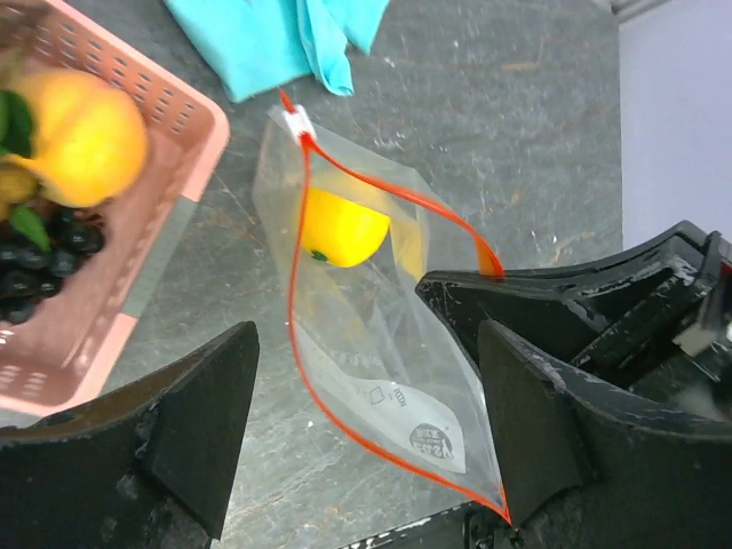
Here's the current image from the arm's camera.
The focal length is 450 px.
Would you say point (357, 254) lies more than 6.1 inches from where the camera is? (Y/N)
Y

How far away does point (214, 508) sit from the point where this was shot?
0.108 meters

